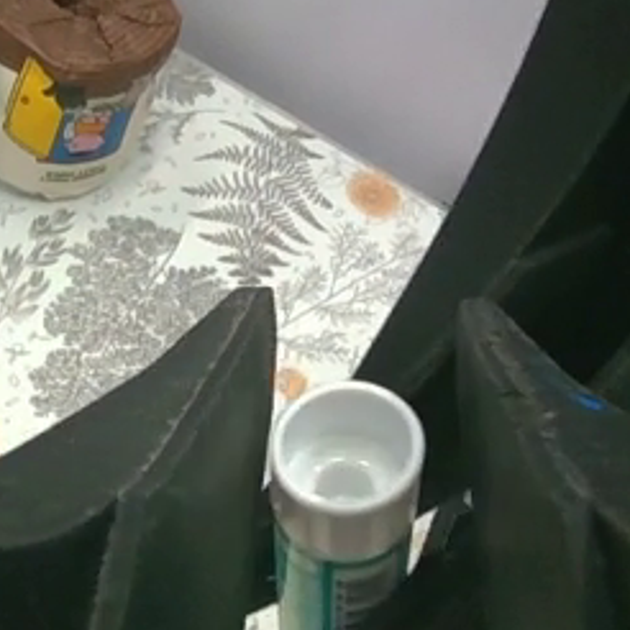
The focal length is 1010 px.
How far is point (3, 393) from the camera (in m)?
0.532
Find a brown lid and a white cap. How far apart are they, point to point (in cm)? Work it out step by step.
Brown lid: at (75, 6), depth ≈ 56.8 cm
White cap: at (349, 446), depth ≈ 12.8 cm
Difference in the image plane ≈ 21.5 cm
Depth difference = 56.8 - 12.8 = 44.0 cm
Straight-line distance = √(difference in the image plane² + depth difference²) = √(21.5² + 44.0²) = 49.0 cm
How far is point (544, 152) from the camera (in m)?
0.154
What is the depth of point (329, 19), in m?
0.721
